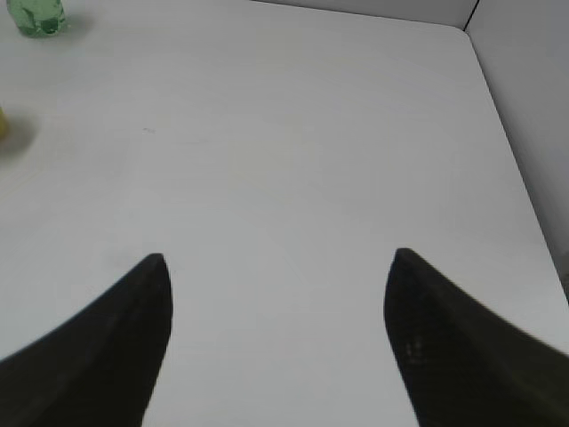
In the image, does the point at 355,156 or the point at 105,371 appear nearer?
the point at 105,371

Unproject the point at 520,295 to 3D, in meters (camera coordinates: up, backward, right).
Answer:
(-0.084, -0.375, 0.199)

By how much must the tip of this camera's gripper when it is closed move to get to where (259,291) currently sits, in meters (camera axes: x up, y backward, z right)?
(-0.050, -0.231, -0.021)

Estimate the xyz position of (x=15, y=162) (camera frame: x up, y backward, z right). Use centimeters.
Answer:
(3.2, -40.7, -25.0)

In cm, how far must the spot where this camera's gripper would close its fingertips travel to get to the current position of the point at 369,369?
23.3

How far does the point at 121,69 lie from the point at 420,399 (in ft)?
1.642

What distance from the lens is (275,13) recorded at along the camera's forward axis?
0.619 meters

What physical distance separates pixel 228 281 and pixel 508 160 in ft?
1.094

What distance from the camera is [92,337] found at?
78mm

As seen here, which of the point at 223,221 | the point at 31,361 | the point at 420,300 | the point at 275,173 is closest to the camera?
the point at 31,361

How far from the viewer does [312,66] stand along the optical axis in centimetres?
55.1

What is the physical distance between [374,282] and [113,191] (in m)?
0.246

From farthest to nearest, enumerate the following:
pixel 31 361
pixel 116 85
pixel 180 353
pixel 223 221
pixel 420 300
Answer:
pixel 116 85, pixel 223 221, pixel 180 353, pixel 420 300, pixel 31 361

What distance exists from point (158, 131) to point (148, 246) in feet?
0.459

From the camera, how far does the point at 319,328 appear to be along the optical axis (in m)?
0.338

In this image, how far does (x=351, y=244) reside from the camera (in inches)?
15.32

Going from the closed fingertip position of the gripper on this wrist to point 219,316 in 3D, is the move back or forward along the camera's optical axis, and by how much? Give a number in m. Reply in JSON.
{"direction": "forward", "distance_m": 0.214}

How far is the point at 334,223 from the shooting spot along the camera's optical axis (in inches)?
15.79

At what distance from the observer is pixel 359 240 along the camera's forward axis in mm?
393

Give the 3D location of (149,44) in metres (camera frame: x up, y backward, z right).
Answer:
(0.188, -0.542, -0.169)

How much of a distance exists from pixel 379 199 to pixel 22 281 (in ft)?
1.022

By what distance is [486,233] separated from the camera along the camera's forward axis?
41.3 cm

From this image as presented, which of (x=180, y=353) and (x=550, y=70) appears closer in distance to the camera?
(x=180, y=353)

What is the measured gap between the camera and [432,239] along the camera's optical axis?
0.402 m

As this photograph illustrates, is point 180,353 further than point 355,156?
No

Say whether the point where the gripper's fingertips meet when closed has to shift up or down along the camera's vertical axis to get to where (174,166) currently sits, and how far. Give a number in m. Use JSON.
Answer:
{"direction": "up", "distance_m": 0.055}

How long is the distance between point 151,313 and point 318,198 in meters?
0.323
